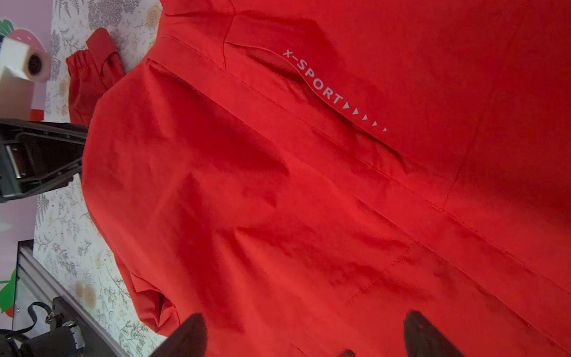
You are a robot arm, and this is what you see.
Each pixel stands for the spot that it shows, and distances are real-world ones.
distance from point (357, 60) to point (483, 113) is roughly 90mm
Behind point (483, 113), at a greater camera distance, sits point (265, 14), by 69mm.
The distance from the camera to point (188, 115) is 238mm.
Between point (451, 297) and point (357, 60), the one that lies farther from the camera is point (357, 60).
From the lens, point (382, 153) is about 173mm away.
